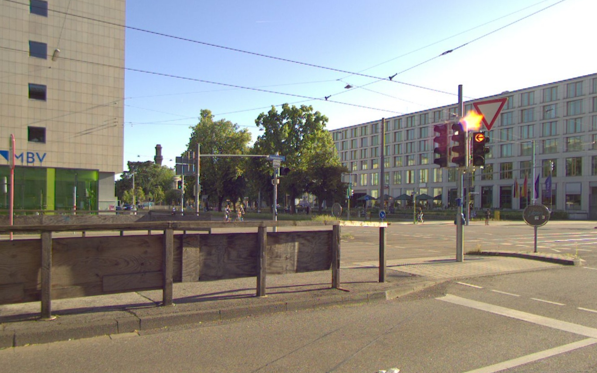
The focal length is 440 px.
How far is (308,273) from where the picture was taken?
8604 millimetres

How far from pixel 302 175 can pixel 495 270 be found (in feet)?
174

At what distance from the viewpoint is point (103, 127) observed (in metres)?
37.1

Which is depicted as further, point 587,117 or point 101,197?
point 587,117

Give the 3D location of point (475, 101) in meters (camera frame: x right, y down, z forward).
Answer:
(4.39, -2.02, 11.62)

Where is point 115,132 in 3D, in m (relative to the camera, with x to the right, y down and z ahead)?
(-16.09, -4.54, 37.71)

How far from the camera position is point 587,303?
7.25m

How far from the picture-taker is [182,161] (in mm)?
34267

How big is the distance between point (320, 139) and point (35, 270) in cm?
5615

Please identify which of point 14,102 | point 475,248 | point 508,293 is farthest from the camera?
point 14,102

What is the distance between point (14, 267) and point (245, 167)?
69612 millimetres

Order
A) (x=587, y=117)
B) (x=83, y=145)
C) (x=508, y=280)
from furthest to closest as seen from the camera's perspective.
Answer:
(x=587, y=117), (x=83, y=145), (x=508, y=280)

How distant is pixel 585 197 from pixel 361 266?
8169 cm

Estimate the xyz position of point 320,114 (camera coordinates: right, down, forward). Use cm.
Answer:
(320, -1053, 6852)

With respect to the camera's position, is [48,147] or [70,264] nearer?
[70,264]

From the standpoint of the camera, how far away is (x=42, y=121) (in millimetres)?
34395

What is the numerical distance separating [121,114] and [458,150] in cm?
3343

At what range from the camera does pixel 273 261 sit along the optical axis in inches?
261

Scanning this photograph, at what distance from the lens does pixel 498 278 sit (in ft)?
30.0

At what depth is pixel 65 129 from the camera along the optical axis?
1393 inches

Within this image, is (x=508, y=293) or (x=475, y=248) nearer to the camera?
(x=508, y=293)

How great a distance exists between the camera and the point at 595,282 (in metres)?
9.03

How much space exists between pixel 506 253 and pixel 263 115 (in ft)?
180
